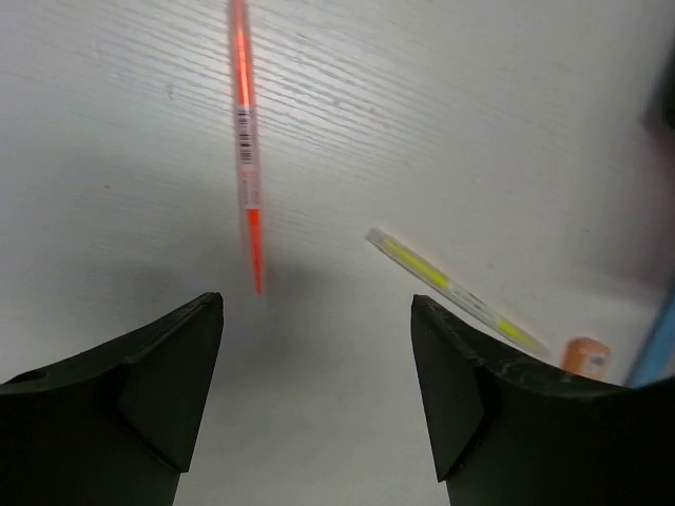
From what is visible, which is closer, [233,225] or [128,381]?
[128,381]

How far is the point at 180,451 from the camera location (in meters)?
0.109

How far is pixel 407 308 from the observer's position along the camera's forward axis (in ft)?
0.808

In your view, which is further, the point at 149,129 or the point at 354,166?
the point at 354,166

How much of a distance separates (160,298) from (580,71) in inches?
10.34

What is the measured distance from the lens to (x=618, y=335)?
11.50 inches

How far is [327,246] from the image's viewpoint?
225 millimetres

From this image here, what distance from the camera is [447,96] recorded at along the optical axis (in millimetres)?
218

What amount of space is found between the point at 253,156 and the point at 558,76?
17.6cm

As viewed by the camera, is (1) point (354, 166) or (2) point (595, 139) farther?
(2) point (595, 139)

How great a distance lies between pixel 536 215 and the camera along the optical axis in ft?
0.821

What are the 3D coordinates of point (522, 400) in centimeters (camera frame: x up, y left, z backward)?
(-2.2, -3.0, -6.3)

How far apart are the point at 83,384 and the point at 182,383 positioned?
44 mm

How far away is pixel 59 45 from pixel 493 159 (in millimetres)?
219

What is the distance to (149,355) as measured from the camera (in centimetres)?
9.0

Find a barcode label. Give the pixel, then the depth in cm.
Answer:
(247, 132), 20.0 cm

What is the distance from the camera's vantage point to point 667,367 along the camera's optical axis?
0.312m

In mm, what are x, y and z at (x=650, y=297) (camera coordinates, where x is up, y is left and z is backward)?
(-29, -227, -290)
